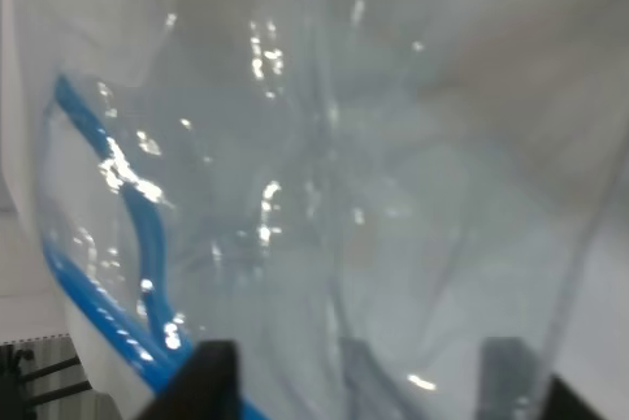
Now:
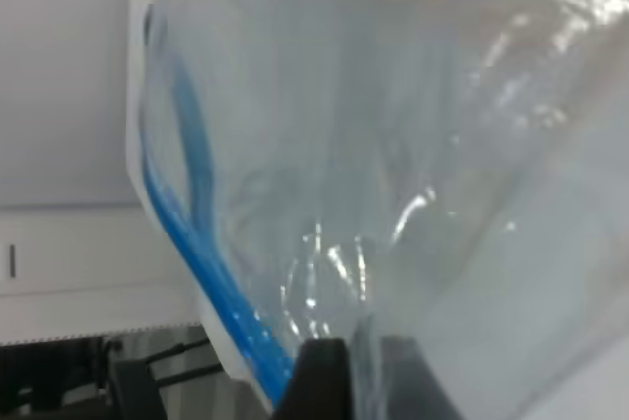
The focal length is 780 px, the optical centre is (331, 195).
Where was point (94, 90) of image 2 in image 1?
out of view
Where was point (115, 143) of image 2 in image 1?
out of view
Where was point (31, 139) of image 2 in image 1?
out of view
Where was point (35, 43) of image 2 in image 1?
out of view
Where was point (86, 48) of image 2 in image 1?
out of view
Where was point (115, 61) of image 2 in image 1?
out of view
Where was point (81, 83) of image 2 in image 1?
out of view
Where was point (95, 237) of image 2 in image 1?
out of view
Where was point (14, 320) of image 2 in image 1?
out of view
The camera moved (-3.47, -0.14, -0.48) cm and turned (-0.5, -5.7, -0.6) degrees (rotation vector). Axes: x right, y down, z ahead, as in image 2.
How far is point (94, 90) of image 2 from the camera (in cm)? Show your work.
In image 1: out of view, so can't triangulate
Depth ≈ 88.7 cm
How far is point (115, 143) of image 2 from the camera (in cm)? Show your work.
In image 1: out of view, so can't triangulate
Depth ≈ 92.6 cm
